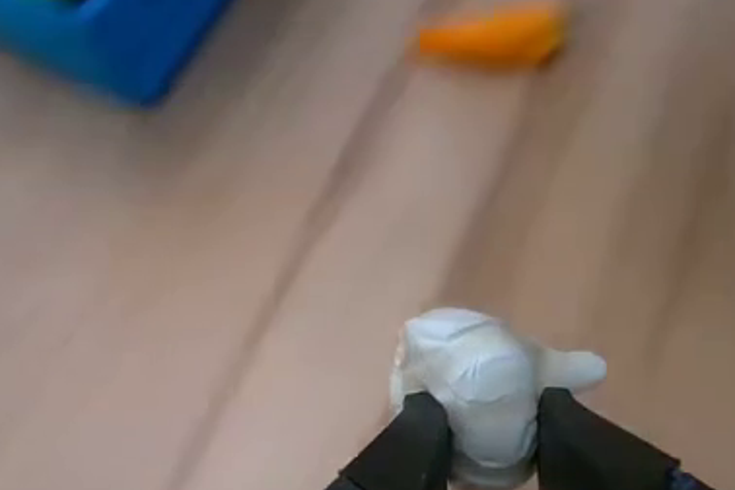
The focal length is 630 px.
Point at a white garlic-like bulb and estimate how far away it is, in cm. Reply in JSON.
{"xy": [467, 372], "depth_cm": 10.6}
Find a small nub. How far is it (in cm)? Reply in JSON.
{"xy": [578, 370], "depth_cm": 12.4}
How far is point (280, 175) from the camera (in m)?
0.21
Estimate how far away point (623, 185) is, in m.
0.22
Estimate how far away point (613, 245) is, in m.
0.21
